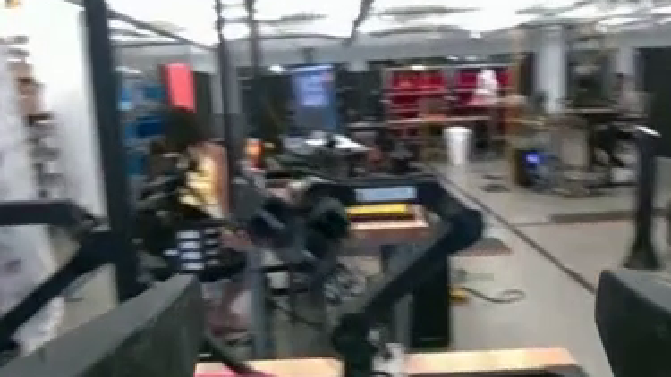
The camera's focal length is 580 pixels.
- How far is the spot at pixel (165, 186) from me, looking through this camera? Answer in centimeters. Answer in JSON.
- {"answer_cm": 255.0}
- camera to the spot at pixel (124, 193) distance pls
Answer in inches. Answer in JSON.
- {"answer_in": 36.5}
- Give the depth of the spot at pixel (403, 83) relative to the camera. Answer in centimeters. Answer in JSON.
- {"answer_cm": 525.4}
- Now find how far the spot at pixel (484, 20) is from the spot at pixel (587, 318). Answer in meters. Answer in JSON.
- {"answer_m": 2.873}
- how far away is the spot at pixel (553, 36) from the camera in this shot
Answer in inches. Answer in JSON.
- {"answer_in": 205.1}
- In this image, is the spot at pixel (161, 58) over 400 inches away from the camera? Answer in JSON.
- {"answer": false}
